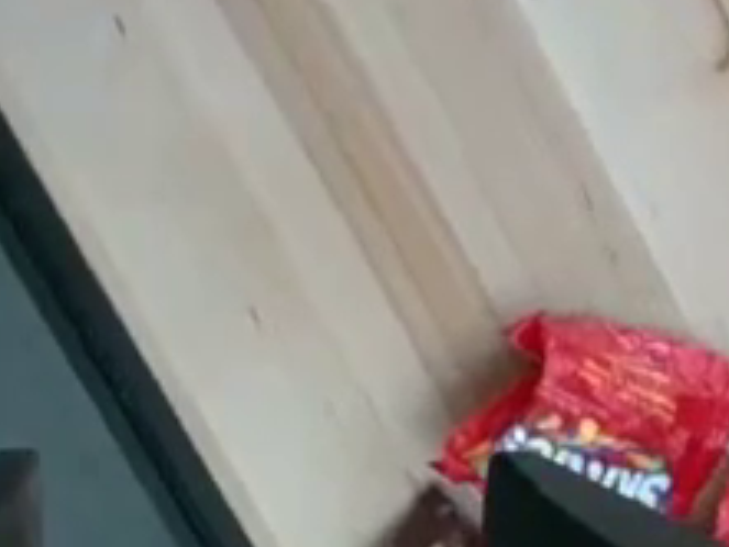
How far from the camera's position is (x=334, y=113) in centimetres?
30.8

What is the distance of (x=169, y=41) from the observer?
0.999 ft

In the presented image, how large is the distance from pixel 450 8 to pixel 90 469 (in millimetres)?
962

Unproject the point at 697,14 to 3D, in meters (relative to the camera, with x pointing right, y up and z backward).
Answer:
(0.087, 0.069, -0.308)

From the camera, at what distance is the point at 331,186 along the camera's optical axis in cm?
31.1

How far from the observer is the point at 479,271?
1.032 ft

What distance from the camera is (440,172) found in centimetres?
31.1

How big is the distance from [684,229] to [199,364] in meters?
0.142

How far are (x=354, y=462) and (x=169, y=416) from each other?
0.187 ft

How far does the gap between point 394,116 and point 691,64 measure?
0.263ft

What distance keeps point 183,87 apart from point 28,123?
0.047m

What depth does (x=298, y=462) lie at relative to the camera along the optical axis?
1.049ft

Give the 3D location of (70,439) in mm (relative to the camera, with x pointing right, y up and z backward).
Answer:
(-329, -186, -1157)

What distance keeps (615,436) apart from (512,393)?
0.030m

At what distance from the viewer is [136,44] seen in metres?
0.304

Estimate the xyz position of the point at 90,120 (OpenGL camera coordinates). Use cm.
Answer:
(-8.0, 4.5, -30.6)

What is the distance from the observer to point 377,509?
0.322m

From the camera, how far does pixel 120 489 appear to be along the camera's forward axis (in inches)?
45.79
